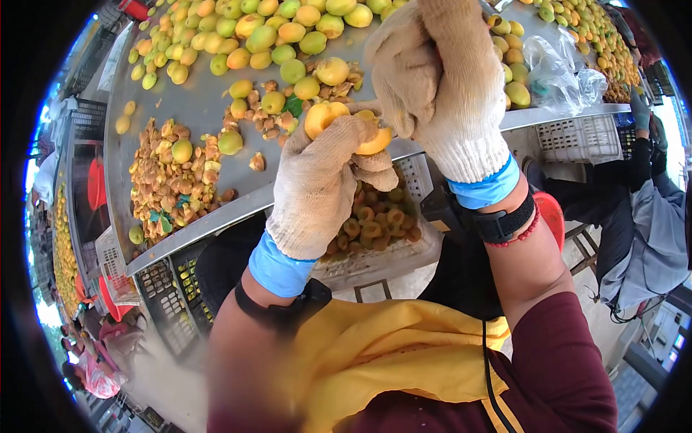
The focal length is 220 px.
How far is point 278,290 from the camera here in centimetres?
19.2

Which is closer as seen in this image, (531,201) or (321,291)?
(531,201)

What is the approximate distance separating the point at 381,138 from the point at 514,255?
16.4 cm

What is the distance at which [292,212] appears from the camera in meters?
0.163

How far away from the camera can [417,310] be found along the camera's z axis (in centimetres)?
30.9

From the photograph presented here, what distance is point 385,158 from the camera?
0.181 m

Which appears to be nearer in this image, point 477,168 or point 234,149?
point 477,168

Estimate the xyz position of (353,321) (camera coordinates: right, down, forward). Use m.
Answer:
(-0.020, 0.164, 0.338)

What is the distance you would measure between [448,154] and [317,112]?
0.107 meters

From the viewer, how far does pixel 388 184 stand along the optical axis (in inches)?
7.68

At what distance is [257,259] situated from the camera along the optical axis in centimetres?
18.3

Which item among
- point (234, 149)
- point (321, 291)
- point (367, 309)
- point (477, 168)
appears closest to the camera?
point (477, 168)

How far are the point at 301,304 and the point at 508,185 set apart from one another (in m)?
0.240

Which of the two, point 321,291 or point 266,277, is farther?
point 321,291

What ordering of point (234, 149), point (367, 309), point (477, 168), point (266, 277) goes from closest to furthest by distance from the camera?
point (477, 168) → point (266, 277) → point (234, 149) → point (367, 309)

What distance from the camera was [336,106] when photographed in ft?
0.538

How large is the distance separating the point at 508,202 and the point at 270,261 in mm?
202

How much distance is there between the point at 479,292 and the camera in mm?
275

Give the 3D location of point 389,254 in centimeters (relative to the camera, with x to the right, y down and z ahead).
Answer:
(6.1, 8.5, 55.7)

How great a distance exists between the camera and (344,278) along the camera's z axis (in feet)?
1.582

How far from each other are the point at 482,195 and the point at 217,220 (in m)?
0.318

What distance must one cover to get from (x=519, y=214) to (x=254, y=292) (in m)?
0.254

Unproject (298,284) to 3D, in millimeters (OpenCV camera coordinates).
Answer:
(-67, 62, 207)
